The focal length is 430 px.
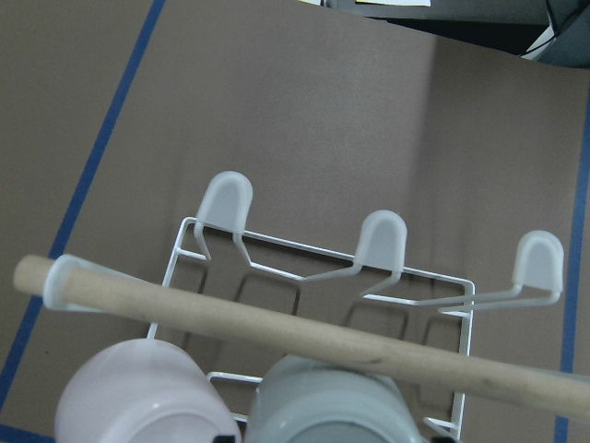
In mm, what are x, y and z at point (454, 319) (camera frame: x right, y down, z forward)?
(123, 77, 331)

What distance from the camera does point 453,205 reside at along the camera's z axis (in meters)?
0.353

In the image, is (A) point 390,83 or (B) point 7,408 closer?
(B) point 7,408

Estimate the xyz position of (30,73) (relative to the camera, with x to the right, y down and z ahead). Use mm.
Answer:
(-224, -124, 358)

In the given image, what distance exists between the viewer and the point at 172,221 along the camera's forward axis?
335mm

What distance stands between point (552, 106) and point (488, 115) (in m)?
0.062

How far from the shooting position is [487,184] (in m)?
0.360

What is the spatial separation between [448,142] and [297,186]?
0.450 feet

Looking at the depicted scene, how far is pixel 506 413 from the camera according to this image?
1.039 feet

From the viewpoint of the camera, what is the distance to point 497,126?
0.373m

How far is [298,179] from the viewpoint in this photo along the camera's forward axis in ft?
1.149

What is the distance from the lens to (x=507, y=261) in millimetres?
345

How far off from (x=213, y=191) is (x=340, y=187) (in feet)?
0.610

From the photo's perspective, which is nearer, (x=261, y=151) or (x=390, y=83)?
(x=261, y=151)

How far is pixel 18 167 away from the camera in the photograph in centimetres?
33.8

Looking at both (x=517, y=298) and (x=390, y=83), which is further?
(x=390, y=83)

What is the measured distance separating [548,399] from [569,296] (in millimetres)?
229

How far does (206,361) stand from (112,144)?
0.618 ft

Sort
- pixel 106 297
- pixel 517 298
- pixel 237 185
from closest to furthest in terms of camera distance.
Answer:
pixel 106 297
pixel 237 185
pixel 517 298

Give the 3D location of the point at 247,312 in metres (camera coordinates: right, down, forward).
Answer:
(-0.018, 0.033, 0.154)

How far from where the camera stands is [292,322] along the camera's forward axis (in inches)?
6.06

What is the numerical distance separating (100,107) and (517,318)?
1.242 feet

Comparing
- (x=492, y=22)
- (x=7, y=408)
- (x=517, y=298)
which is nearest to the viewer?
(x=7, y=408)
